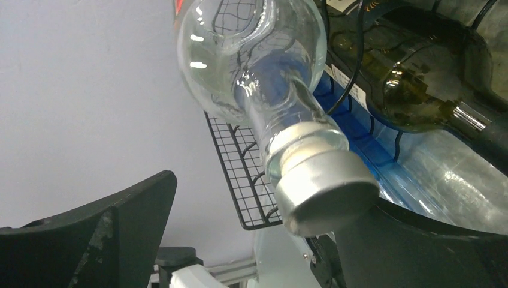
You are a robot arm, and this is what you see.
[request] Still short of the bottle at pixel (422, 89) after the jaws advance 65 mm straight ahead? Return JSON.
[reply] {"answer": false}
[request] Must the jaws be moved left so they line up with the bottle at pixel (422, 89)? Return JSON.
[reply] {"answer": false}
